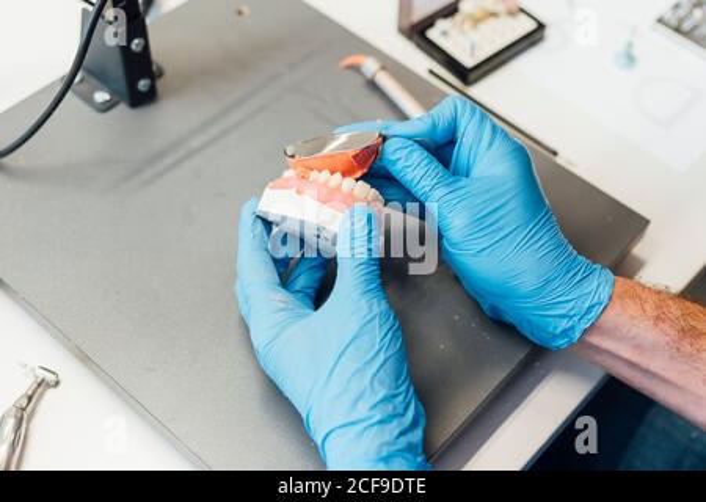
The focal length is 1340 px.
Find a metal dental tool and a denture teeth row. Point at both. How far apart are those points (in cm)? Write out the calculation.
Metal dental tool: pixel (385, 83), depth ≈ 87.5 cm
Denture teeth row: pixel (342, 184), depth ≈ 75.2 cm
Gap across the image ≈ 7.7 cm
Depth gap = 87.5 − 75.2 = 12.3 cm
Total distance = √(gap across the image² + depth gap²) = √(7.7² + 12.3²) = 14.5 cm
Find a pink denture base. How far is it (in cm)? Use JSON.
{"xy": [317, 192], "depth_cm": 74.2}
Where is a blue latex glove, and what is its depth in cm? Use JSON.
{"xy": [493, 220], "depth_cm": 76.5}
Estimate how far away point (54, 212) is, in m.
0.80
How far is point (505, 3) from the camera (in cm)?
95.1
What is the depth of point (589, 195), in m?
0.84
